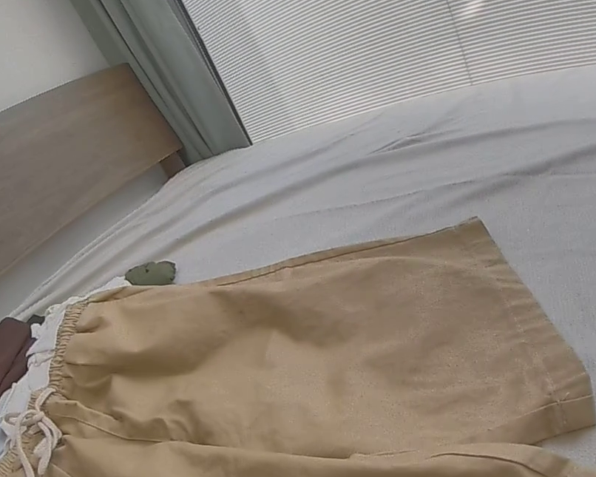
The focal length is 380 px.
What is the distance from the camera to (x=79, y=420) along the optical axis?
0.942 feet

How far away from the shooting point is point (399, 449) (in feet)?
0.558

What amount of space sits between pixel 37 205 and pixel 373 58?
3.525 feet

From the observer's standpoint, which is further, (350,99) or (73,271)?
(350,99)

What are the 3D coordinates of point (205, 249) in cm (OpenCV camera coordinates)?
(-14.3, 1.5, 58.3)

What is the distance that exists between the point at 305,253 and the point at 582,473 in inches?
13.55

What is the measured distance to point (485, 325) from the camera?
234mm

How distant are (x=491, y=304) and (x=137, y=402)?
0.279 meters

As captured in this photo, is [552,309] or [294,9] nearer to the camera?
[552,309]

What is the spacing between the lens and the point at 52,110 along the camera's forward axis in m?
1.049

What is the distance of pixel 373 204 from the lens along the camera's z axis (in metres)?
0.475

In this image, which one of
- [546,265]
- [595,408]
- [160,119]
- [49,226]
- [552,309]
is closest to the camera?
[595,408]

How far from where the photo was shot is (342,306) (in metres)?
0.289

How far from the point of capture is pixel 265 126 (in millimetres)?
1420

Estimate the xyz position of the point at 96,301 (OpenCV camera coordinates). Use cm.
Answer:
(-24.4, 7.0, 42.3)

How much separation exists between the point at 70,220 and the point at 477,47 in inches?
49.56

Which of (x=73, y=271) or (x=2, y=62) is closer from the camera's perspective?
(x=73, y=271)

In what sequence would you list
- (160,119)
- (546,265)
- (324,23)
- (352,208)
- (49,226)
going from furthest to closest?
(160,119), (324,23), (49,226), (352,208), (546,265)

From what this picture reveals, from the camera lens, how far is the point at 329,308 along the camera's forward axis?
0.954 feet

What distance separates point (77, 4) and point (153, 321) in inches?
57.93

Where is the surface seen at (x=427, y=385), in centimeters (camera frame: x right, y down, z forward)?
(7.7, 8.3, 20.8)

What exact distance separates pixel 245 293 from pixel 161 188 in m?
1.056

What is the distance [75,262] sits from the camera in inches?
35.48
